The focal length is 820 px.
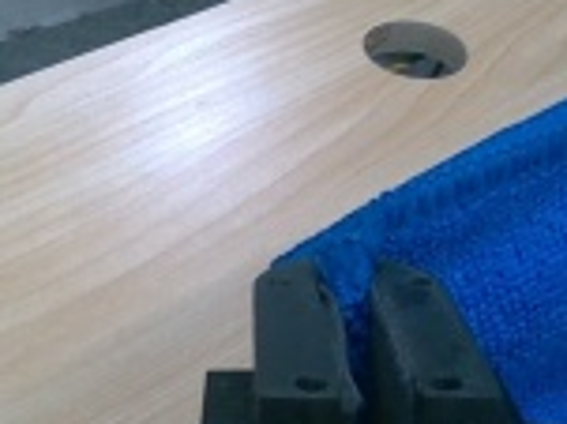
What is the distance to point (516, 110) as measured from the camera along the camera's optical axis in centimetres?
36.4

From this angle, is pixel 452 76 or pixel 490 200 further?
pixel 452 76

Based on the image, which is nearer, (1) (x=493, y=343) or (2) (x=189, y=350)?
(1) (x=493, y=343)

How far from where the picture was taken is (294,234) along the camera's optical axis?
299 millimetres

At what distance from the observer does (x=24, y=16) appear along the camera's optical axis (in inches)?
58.14

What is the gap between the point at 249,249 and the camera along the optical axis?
0.957 ft

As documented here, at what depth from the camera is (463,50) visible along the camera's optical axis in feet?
1.305

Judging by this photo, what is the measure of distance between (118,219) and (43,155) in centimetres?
4.9

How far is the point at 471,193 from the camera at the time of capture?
12.3 cm

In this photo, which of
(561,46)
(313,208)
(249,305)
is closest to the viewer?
(249,305)

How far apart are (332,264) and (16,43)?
1.409m

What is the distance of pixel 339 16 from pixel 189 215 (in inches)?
6.25

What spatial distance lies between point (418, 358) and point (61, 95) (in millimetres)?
296

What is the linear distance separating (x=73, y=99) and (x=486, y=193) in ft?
0.848

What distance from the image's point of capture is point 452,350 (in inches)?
3.31

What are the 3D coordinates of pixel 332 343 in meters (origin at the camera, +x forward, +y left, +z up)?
(0.088, -0.005, -0.014)

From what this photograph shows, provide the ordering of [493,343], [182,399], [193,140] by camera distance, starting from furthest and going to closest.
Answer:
[193,140] → [182,399] → [493,343]

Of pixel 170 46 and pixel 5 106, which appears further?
pixel 170 46

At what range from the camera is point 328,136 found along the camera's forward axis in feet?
1.121

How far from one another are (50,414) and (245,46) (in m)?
0.210

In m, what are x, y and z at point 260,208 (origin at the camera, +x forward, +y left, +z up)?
(0.307, 0.009, 0.001)

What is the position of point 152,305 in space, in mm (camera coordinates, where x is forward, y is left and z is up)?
(269, 44, -31)

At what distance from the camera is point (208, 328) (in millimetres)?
264
